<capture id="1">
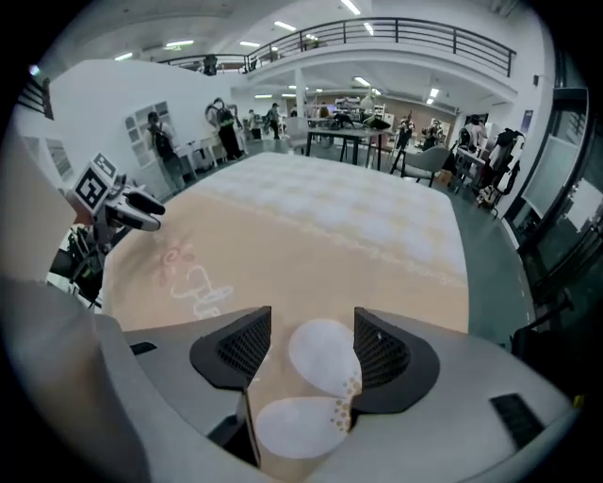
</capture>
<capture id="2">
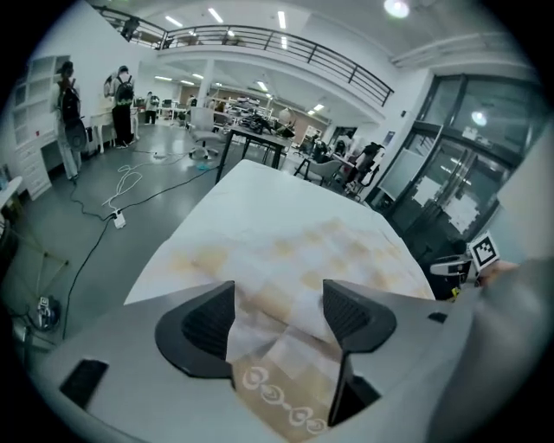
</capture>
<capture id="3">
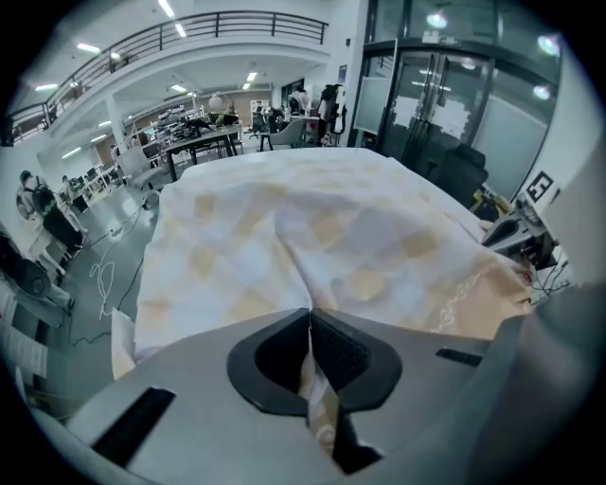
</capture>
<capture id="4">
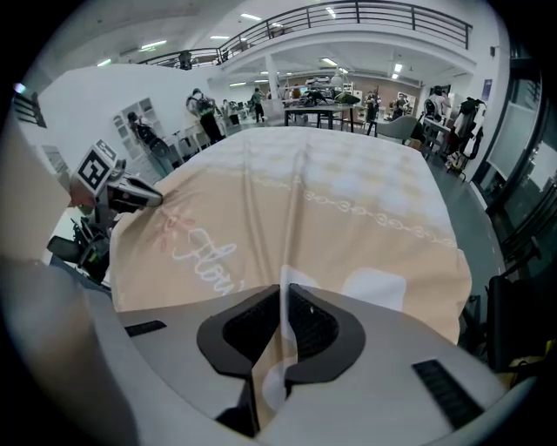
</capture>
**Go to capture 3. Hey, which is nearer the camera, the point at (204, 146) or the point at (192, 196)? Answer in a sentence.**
Between the point at (204, 146) and the point at (192, 196), the one that comes first in depth is the point at (192, 196).

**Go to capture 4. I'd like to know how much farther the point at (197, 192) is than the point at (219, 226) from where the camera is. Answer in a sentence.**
Along the optical axis, the point at (197, 192) is offset behind the point at (219, 226) by 6.7 centimeters.

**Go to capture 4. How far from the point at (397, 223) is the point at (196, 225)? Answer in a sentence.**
Taking depth into account, the point at (196, 225) and the point at (397, 223) are 28.3 centimeters apart.

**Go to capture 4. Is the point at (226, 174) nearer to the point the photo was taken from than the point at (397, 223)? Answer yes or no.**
no

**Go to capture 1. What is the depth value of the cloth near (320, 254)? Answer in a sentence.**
In camera coordinates, the cloth near (320, 254) has a depth of 18.5 centimeters.

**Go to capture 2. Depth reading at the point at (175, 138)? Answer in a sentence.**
From where the picture was taken, the point at (175, 138) is about 241.2 centimeters away.

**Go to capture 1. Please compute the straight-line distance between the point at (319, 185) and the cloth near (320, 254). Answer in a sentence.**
The segment joining the point at (319, 185) and the cloth near (320, 254) has a length of 19.5 centimeters.

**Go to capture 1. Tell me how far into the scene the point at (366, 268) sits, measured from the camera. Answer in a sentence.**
The camera sees the point at (366, 268) at a depth of 16.6 centimeters.

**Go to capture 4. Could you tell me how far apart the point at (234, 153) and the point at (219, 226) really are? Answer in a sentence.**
The direct distance between the point at (234, 153) and the point at (219, 226) works out to 27.1 centimeters.

